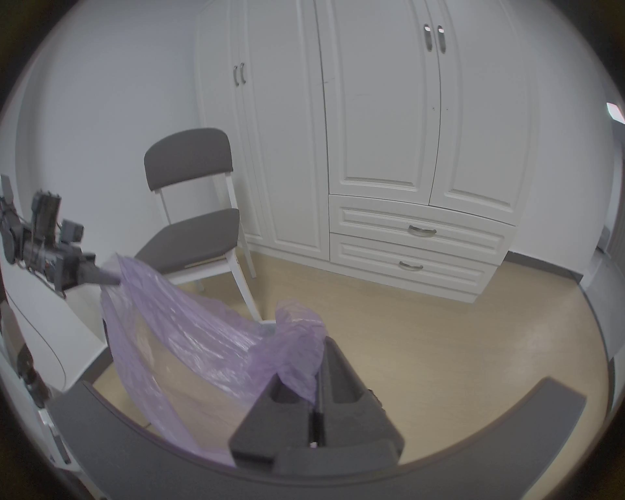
Prompt: Next, the distance between the point at (460, 264) and the point at (415, 362). (in cm) Tell me briefly.
Response: Somewhere around 44.1cm.

Prompt: Next, the distance between the point at (395, 127) and the point at (286, 188). (in cm) Tell me briefly.
Response: Somewhere around 52.6cm.

Prompt: Next, the distance between the point at (293, 202) and the point at (203, 129). (in cm) Tell me briefly.
Response: Somewhere around 51.7cm.

Prompt: Depth reading at the point at (203, 129) in cm? Tell me briefly.
Response: Close to 50.9cm.

Prompt: From where the camera stands, is the point at (293, 202) or the point at (395, 127) closer? Answer in a sentence.
Response: The point at (395, 127) sits closer.

Prompt: Is the point at (286, 188) less than 190cm out from the lens? (yes/no)
Response: yes

Prompt: Is the point at (243, 288) more distant from the camera than 100cm? (yes/no)
Response: no

Prompt: So how far away from us is the point at (460, 264) in this picture in cm? Tell me briefly.
Response: About 57.7cm from the camera.

